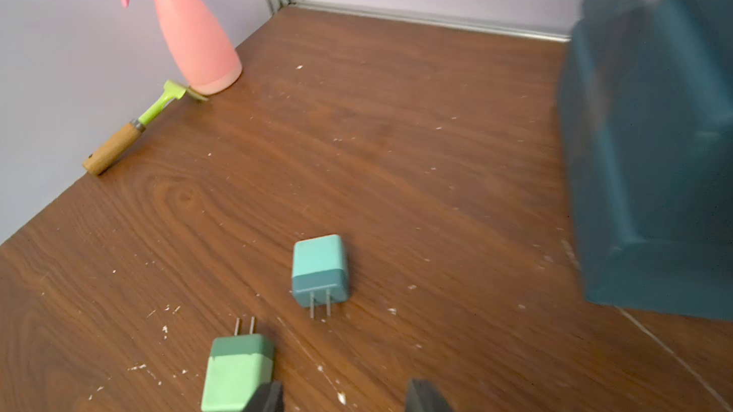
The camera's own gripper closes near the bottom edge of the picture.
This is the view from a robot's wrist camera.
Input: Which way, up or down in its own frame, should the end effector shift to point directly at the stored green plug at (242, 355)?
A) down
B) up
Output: A
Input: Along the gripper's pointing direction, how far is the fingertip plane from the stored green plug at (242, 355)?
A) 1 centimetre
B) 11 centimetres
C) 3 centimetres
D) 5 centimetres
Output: B
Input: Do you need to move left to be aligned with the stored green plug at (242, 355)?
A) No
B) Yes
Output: B
